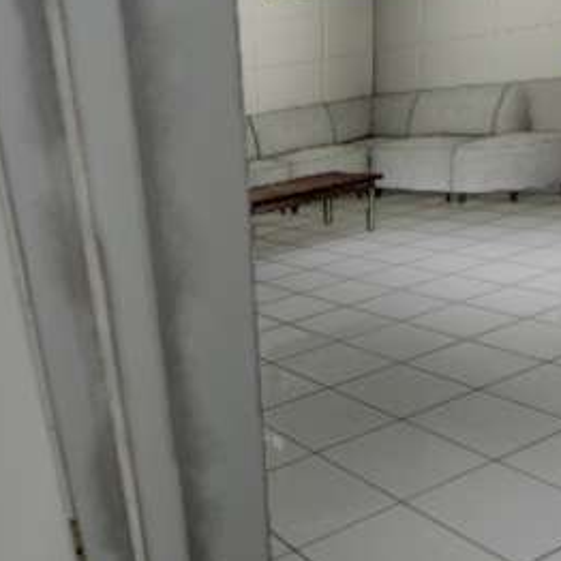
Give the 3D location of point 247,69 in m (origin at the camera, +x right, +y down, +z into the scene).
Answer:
(-0.49, -2.43, 8.92)

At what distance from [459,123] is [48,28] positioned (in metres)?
8.62

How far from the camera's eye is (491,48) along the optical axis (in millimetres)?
8747

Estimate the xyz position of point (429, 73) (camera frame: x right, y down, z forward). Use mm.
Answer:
(1658, -2359, 9448)

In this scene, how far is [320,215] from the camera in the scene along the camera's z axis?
8466 millimetres

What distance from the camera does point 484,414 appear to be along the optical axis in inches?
130

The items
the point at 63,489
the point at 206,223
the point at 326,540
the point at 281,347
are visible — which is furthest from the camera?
the point at 281,347

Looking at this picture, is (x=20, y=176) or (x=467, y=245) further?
(x=467, y=245)

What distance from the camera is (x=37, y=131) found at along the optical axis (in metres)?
0.60

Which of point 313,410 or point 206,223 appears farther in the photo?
point 313,410

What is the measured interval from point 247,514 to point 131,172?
0.44 meters

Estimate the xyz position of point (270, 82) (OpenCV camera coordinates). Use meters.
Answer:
(-0.21, -2.32, 9.15)

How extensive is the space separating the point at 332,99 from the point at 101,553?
946 centimetres

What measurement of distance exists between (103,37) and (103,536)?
487mm

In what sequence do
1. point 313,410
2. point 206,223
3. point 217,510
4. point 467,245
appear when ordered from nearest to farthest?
1. point 206,223
2. point 217,510
3. point 313,410
4. point 467,245

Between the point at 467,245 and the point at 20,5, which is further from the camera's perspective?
the point at 467,245

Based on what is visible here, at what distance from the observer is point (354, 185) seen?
7.12 m

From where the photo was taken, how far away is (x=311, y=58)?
9468 millimetres

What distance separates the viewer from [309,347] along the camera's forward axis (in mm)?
4276

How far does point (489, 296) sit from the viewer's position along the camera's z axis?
5.02m

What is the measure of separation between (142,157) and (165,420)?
257 millimetres

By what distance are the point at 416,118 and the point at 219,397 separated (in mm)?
8904

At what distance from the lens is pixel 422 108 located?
30.4 feet
